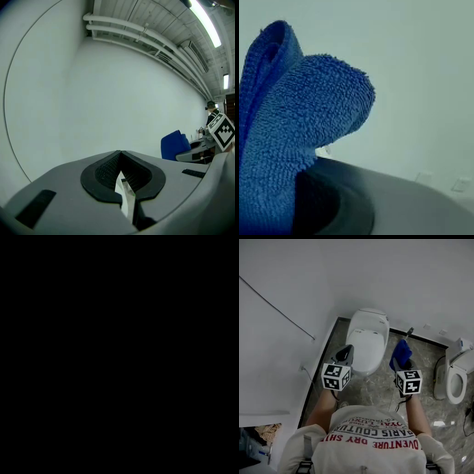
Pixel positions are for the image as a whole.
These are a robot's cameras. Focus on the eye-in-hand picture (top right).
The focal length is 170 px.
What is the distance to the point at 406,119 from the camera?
0.995 meters

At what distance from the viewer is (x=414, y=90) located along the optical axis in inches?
36.36

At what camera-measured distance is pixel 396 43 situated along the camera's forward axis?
32.58 inches

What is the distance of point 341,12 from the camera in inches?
30.44

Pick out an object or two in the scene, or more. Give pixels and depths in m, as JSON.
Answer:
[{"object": "blue cloth", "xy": [280, 147], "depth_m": 0.063}]

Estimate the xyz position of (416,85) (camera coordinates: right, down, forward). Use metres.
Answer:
(0.299, -0.143, 0.911)

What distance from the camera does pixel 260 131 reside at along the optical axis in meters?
0.061

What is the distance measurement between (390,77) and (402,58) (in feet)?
0.357

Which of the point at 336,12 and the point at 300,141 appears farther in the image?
the point at 336,12

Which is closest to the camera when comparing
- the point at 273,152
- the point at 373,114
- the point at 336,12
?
the point at 273,152

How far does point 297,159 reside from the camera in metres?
0.068

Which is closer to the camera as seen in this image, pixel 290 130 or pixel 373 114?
pixel 290 130

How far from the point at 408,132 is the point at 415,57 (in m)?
0.390

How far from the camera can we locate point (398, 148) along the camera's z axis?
1.077 m

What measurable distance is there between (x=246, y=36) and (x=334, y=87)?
1146mm

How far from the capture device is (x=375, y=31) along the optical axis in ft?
2.656

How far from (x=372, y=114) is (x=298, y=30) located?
2.017 ft

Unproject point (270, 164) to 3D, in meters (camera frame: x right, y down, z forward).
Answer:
(-0.031, 0.020, 0.062)
